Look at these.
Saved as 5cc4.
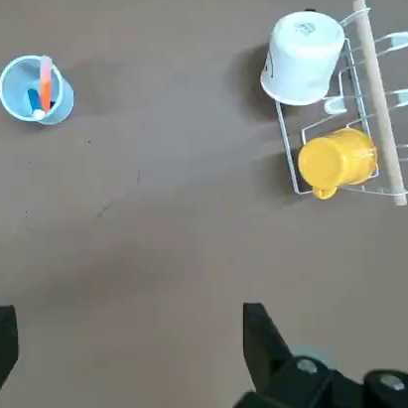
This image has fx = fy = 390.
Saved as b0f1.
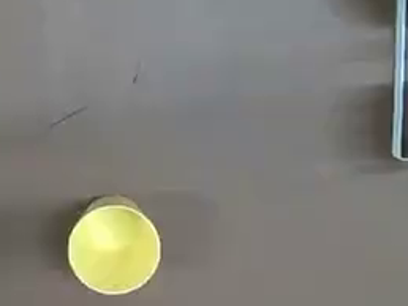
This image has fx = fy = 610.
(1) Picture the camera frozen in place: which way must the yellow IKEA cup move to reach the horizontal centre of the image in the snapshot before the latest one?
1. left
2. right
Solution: 1
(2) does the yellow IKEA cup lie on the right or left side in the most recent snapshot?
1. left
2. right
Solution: 1
